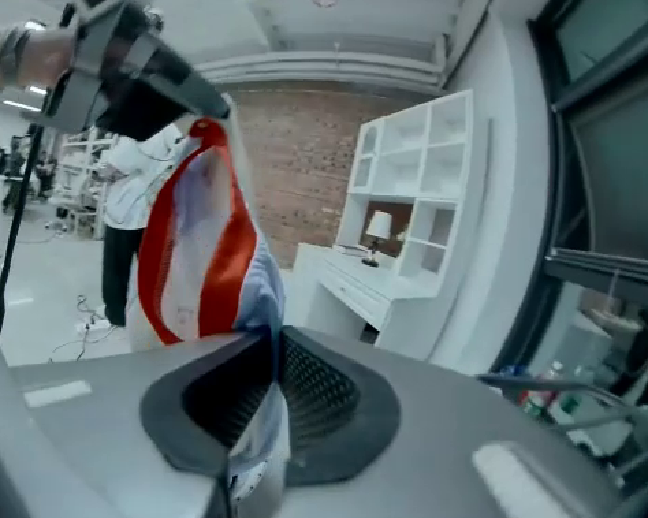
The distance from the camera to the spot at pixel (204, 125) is 13.4 centimetres.
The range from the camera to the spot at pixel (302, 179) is 196.5 centimetres.
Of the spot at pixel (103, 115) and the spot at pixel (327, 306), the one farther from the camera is the spot at pixel (327, 306).
